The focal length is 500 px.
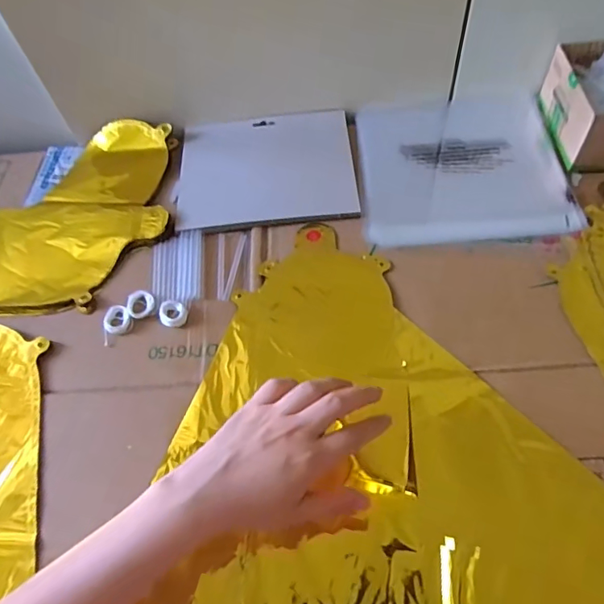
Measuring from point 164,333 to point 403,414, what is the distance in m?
0.228

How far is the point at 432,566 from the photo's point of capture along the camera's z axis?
35.1cm

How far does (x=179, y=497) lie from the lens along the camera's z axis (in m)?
0.305

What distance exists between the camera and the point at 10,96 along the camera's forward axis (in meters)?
1.078

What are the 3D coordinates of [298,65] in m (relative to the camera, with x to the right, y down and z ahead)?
(-0.004, -0.306, 0.649)

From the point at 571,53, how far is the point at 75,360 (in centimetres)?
60.8

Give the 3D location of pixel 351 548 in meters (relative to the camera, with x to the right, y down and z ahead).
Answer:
(0.037, 0.184, 0.368)

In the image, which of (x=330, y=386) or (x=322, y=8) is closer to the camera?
(x=330, y=386)

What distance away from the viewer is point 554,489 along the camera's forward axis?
1.191 feet

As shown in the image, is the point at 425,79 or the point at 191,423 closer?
the point at 191,423

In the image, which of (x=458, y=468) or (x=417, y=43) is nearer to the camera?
(x=458, y=468)

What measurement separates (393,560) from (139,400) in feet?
0.795

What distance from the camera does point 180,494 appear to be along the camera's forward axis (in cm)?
30.7

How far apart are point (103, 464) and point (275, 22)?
0.545 m

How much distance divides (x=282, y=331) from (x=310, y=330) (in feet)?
0.085

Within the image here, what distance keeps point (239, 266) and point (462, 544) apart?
31.3cm

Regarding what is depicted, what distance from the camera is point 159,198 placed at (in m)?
0.554

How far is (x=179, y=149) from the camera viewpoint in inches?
23.50

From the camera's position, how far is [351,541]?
14.61 inches

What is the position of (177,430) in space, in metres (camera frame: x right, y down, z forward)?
(-0.103, 0.107, 0.414)

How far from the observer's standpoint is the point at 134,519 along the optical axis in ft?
0.989

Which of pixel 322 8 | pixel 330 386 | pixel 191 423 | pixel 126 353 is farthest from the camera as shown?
pixel 322 8

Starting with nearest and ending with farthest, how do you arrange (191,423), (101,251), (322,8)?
(191,423) < (101,251) < (322,8)
